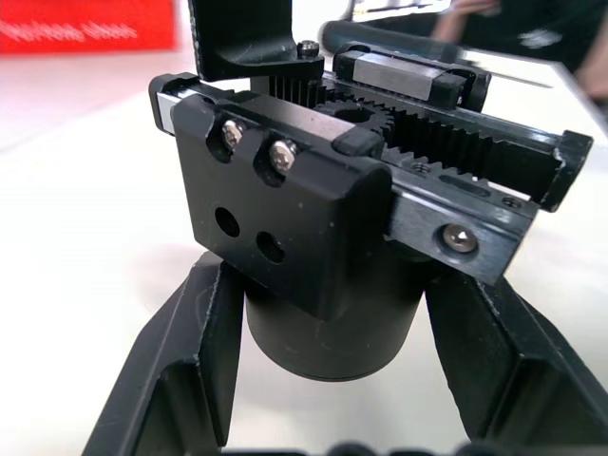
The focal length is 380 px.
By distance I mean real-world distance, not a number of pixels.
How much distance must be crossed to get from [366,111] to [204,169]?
0.107 ft

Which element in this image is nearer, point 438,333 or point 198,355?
point 198,355

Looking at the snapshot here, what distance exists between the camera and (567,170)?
0.060 meters

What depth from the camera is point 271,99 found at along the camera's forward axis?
0.216 feet

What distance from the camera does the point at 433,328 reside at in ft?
0.279

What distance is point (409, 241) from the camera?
0.192ft

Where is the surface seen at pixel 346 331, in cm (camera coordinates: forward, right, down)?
(7.7, 0.9, 2.1)

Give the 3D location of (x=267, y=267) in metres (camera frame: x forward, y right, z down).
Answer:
(0.066, -0.006, 0.007)

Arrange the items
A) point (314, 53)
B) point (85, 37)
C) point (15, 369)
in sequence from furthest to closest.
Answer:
point (85, 37) > point (15, 369) > point (314, 53)

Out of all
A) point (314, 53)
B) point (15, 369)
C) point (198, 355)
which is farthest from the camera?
point (15, 369)

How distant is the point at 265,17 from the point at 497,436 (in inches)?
3.61

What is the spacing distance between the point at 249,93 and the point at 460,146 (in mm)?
40

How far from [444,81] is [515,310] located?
0.145 ft

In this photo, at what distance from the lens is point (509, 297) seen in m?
0.068

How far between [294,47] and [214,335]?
5.9 cm

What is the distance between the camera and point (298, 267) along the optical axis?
0.199 feet

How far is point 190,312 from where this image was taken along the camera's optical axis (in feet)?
0.211

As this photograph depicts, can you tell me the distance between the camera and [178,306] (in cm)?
6.6

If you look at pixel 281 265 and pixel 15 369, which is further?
pixel 15 369

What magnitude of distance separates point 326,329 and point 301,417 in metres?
0.049

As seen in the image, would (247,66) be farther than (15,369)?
No

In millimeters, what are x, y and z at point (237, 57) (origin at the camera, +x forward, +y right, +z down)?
(75, -13, -34)

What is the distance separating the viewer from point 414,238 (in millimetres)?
58
